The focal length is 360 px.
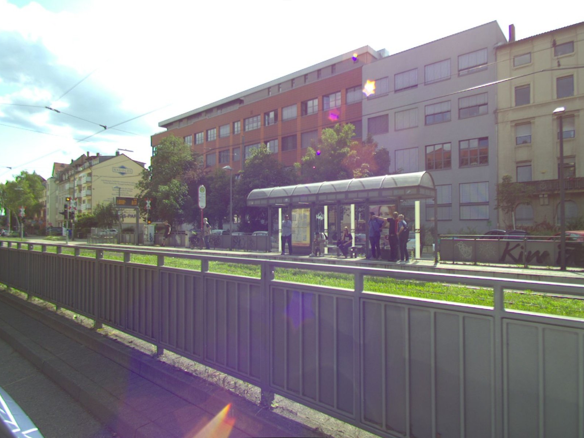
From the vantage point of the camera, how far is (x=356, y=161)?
1160 inches

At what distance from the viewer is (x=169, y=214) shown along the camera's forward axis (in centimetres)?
3639

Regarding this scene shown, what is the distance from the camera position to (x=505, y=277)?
372 inches

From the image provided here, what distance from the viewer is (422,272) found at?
10.8 m

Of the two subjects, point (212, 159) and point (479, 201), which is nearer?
point (479, 201)

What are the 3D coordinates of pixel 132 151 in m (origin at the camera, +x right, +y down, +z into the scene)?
(-13.28, -5.46, 30.15)

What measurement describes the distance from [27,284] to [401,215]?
1025cm

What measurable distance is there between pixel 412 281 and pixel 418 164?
31.2 m

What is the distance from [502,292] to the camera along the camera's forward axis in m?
8.61

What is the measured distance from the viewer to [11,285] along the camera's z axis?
6764mm

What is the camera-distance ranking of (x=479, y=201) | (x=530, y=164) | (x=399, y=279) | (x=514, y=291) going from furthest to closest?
(x=479, y=201) → (x=530, y=164) → (x=399, y=279) → (x=514, y=291)

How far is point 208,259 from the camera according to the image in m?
17.6

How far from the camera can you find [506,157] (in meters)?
33.7

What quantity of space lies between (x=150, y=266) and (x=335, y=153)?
18.1m

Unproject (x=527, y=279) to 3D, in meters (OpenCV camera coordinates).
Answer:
(5.87, 1.47, 9.14)

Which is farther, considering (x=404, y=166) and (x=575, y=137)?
(x=404, y=166)

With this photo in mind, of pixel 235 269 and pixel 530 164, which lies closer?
pixel 235 269

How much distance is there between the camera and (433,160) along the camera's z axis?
126 ft

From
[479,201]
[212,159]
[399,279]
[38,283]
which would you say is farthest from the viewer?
[212,159]

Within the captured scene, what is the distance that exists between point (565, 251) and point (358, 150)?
24669mm

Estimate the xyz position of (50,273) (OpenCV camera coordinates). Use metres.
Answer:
(-3.58, 0.78, 5.37)

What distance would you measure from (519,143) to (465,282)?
112 feet

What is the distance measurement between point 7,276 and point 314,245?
10.6 meters
